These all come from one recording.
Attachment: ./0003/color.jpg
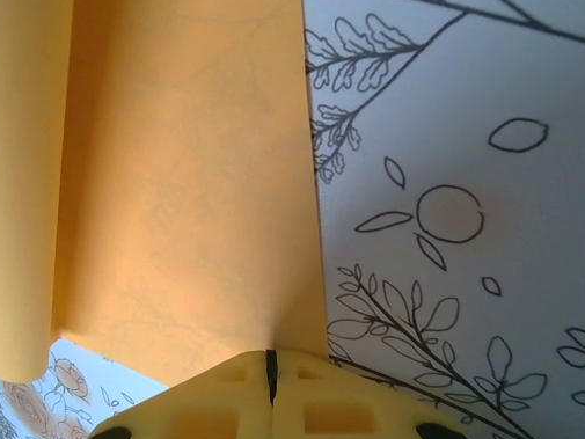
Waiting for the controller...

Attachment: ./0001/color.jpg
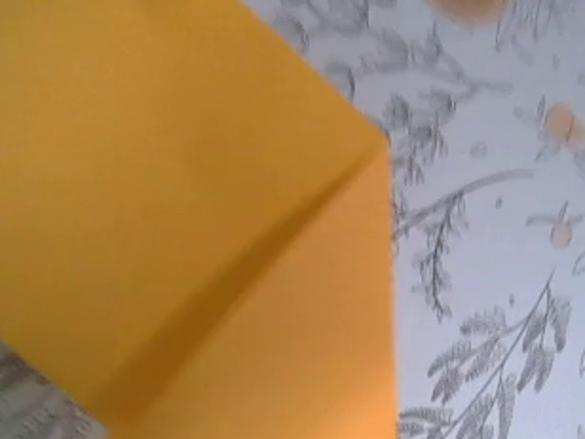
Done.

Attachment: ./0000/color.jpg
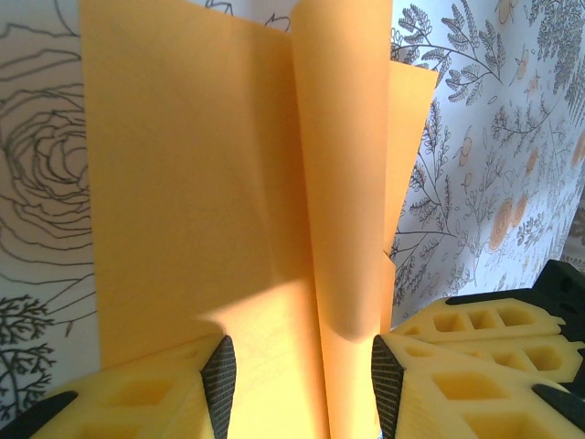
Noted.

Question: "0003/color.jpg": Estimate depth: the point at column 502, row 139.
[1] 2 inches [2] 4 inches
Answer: 1

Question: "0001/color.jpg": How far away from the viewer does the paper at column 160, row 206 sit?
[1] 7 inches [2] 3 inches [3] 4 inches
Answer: 1

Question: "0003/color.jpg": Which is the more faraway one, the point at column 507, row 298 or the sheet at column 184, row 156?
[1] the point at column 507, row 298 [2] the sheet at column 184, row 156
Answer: 2

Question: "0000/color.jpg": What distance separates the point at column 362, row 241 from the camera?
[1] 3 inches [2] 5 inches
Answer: 1

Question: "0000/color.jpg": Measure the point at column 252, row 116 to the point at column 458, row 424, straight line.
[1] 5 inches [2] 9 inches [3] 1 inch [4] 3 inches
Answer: 4

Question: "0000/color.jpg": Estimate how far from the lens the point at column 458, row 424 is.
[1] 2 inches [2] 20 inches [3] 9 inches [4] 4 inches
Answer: 1

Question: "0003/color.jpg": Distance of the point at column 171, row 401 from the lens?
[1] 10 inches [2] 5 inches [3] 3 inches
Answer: 3

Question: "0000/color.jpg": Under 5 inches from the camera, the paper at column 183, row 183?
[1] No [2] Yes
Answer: 2

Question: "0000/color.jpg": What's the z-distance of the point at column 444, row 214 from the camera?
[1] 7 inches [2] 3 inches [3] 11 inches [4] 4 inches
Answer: 1

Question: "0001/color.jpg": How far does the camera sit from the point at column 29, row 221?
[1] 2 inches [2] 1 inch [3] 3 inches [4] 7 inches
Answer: 4

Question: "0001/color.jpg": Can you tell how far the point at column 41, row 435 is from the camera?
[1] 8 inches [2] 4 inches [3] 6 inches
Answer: 1

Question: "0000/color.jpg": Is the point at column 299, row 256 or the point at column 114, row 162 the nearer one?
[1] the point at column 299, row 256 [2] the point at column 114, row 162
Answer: 2

